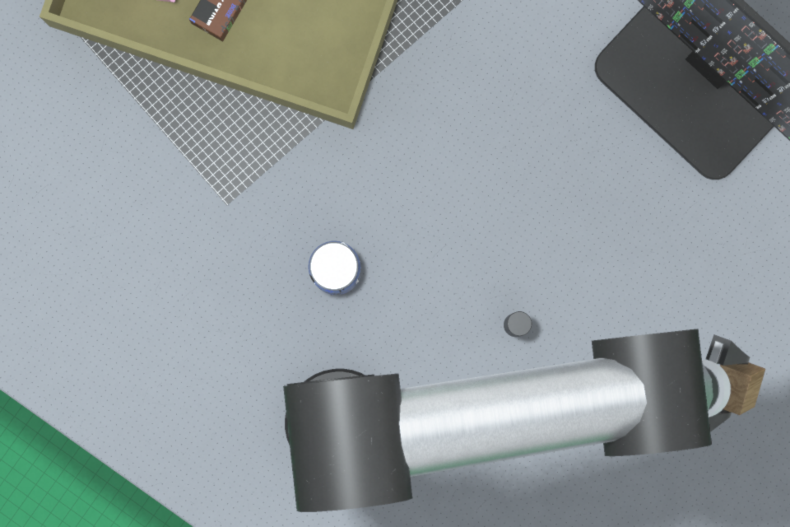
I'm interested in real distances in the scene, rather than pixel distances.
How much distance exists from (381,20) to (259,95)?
0.178 m

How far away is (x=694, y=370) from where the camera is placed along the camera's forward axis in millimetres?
2002

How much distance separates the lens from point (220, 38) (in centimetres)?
264.4

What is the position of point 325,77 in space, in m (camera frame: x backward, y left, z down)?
(-2.667, 0.086, -0.230)

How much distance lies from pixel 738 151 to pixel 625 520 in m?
0.477

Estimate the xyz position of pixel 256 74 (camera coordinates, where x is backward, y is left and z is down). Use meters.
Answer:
(-2.668, 0.172, -0.235)

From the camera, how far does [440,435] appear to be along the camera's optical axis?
1878 mm

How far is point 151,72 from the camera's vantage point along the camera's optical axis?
267.0 centimetres

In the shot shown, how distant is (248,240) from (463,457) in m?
0.822

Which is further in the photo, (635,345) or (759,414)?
(759,414)

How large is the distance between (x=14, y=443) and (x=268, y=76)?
100.3cm

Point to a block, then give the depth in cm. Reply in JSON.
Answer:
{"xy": [743, 386], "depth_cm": 226.0}

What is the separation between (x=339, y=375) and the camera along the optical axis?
103.07 inches

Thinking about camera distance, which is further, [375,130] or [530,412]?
[375,130]

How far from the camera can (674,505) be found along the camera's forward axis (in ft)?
8.678

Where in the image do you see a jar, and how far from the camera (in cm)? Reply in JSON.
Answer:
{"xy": [335, 268], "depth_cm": 255.9}

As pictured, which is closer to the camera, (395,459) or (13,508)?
(395,459)

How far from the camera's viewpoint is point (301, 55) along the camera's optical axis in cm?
266.9

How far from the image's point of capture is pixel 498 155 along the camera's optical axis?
266.6 cm
